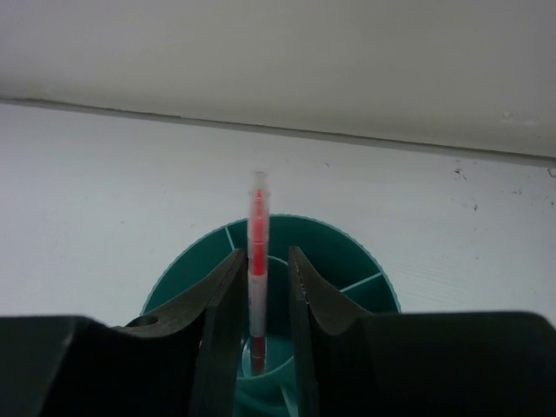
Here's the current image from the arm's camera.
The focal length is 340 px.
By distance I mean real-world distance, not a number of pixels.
the point at (x=353, y=183)–the point at (x=206, y=83) distance - 9.0 in
the point at (x=516, y=254) z distance from camera - 10.9 in
spatial distance the point at (x=516, y=254) to the point at (x=394, y=229) - 3.8 in
camera-to-point at (x=394, y=229) distance - 12.2 in
distance camera to the point at (x=353, y=183) - 13.8 in
the point at (x=168, y=226) depth (from camera) - 14.2 in
Distance (the point at (x=252, y=46), the point at (x=430, y=139)) - 8.6 in
the point at (x=206, y=83) distance from lens - 17.0 in
